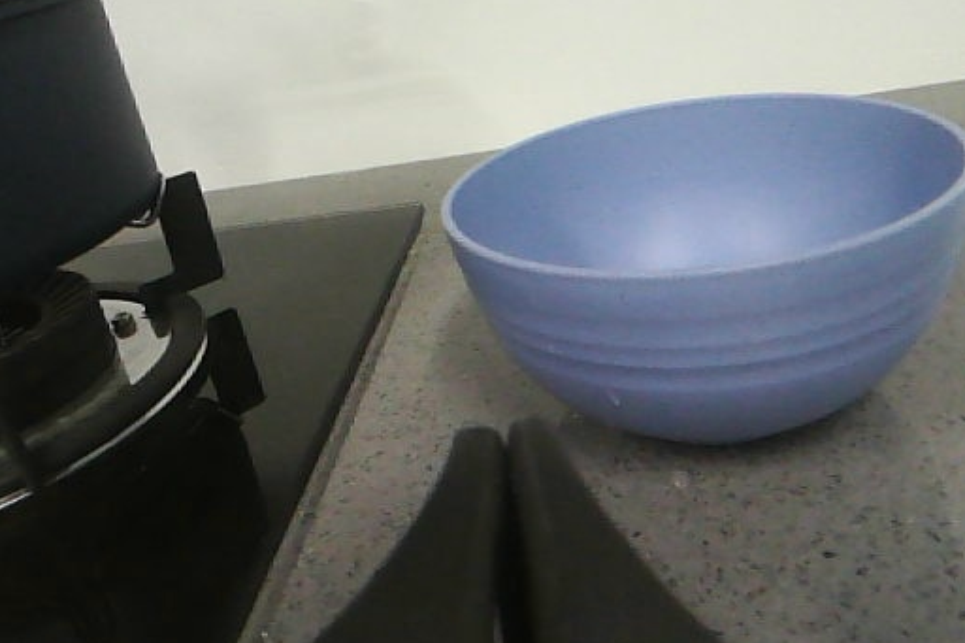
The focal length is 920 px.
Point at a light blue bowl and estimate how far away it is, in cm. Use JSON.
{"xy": [737, 321], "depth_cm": 20.7}
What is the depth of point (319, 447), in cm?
29.7
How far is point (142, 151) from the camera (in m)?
0.357
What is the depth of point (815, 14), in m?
0.575
